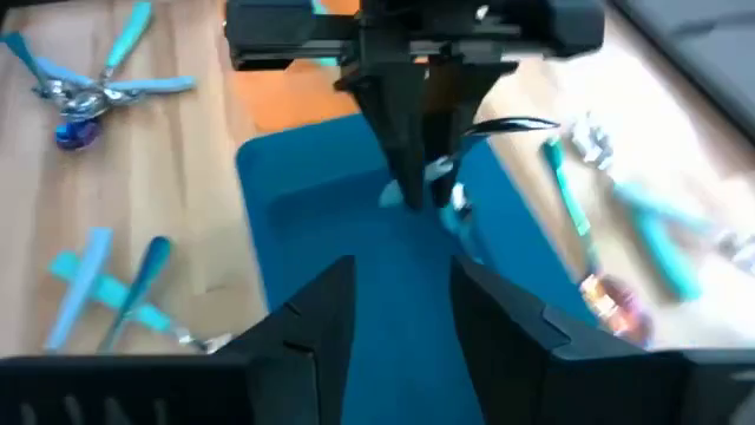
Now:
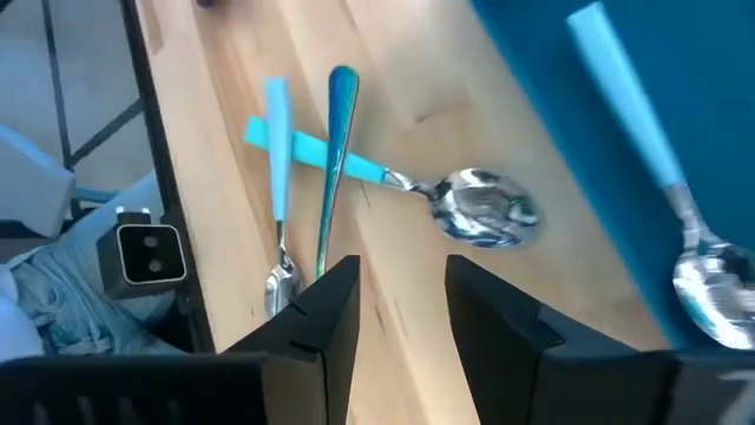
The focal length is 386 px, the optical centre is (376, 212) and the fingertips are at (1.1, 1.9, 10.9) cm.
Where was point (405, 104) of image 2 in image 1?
[202, 275]
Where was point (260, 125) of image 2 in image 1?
[70, 259]
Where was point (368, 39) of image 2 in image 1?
[192, 221]
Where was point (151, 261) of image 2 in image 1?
out of view
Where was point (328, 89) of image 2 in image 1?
[147, 250]
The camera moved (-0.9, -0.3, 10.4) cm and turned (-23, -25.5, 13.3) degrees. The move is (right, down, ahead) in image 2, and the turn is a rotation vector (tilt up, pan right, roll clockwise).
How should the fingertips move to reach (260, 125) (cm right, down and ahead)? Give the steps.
In image 1: (70, 259)
Lens distortion: small, but there's too little parallax to triangulate reliably
Depth by eye ~ 25.5 cm
Right of the camera = (x - centre x) * depth / focal length = (260 - 376) * 25.5 / 386 = -7.7 cm
Down from the camera = (y - centre y) * depth / focal length = (125 - 212) * 25.5 / 386 = -5.7 cm
Offset = (right, down, depth) - fingertips = (-7.7, -5.7, 25.5) - (1.1, 1.9, 10.9) = (-8.8, -7.6, 14.6) cm
Is that point where the fingertips would close? no
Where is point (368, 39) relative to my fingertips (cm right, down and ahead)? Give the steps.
In image 1: (192, 221)
Lens distortion: small
Without the rotation = (192, 221) rotated by (23, 25.5, -13.3) degrees = (361, 87)
Parallax in y = 87 - 39 = 48 px
Pixels from centre = 87 - 212 = -125 px
Depth = (focal length * move down - pixels from centre * move ahead) / parallax = (386 * (-0.3) - (-125) * 10.4) / 48 = (-115.8 - (-1300)) / 48 = 1184.2 / 48 = 24.7 cm
Right of the camera = (x - centre x) * depth / focal length = (368 - 376) * 24.7 / 386 = -0.5 cm
Down from the camera = (y - centre y) * depth / focal length = (39 - 212) * 24.7 / 386 = -11.1 cm
Offset = (right, down, depth) - fingertips = (-0.5, -11.1, 24.7) - (1.1, 1.9, 10.9) = (-1.6, -13.0, 13.8) cm
Is that point where the fingertips would close? no
